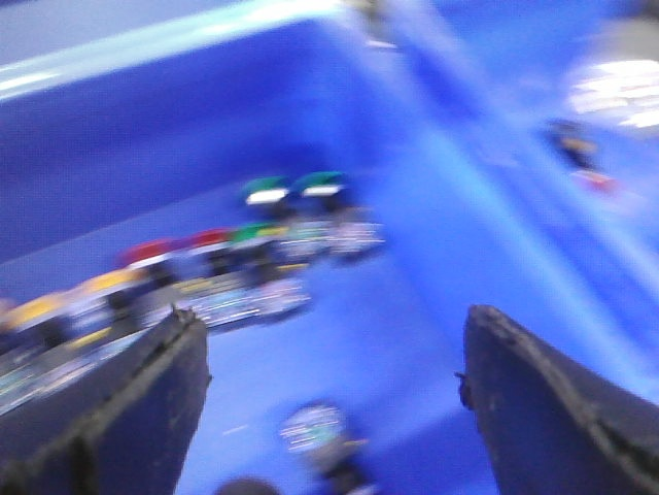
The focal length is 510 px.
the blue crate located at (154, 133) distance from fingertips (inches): 11.4
